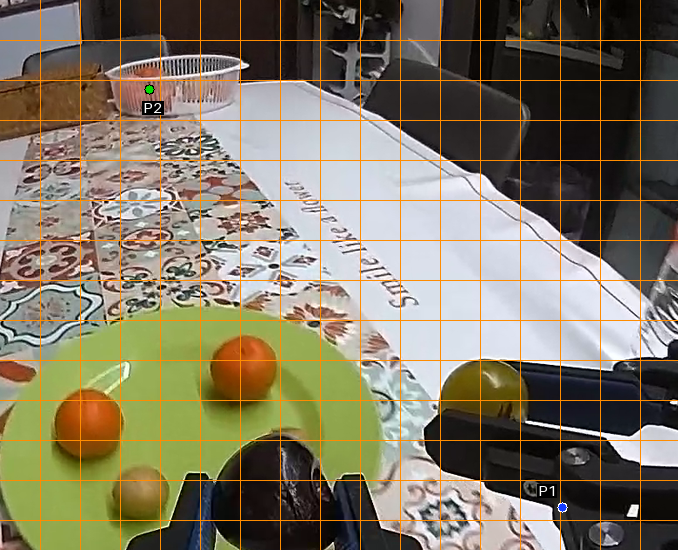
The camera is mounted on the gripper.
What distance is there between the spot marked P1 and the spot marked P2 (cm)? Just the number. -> 91.0
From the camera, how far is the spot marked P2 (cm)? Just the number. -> 84.6
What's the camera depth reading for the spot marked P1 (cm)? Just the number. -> 10.1
